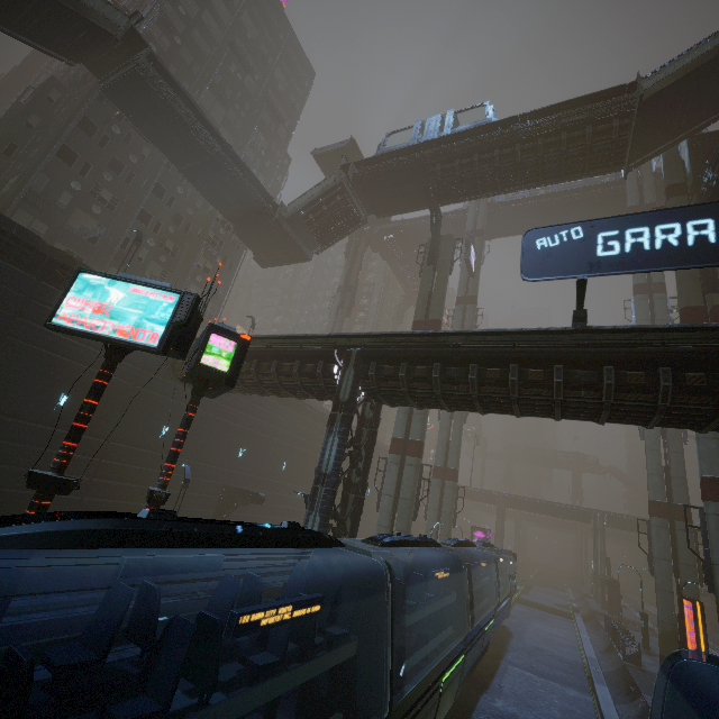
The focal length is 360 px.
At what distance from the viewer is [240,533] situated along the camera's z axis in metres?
5.21

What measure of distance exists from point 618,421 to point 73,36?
107ft

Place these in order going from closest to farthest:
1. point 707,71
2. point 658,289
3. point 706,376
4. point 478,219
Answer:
point 706,376 → point 707,71 → point 658,289 → point 478,219

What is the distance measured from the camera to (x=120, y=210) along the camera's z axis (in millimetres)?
29375

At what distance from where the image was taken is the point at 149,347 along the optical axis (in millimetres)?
7641

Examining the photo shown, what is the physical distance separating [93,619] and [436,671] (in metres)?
9.83

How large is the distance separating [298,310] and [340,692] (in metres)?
73.6

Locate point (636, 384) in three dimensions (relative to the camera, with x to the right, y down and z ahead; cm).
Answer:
(824, 75, 1070)

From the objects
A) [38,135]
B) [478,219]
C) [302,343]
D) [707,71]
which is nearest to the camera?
[302,343]

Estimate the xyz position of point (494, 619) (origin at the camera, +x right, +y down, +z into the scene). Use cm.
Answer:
(764, 1468, 2030)

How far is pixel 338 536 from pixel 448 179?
78.9 feet

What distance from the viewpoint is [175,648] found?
391 centimetres

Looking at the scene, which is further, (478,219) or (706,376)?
(478,219)

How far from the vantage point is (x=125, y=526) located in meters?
3.84

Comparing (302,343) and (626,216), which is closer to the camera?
(626,216)

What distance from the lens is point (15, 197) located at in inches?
905

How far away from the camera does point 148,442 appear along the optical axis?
21000 millimetres

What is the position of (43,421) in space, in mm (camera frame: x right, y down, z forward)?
(-14666, 2892, 16672)

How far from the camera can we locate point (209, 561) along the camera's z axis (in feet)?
20.7

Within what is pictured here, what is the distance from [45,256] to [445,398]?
19341 millimetres

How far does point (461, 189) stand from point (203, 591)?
2956 centimetres

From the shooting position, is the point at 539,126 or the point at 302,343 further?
the point at 539,126

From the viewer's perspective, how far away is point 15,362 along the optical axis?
51.8 feet
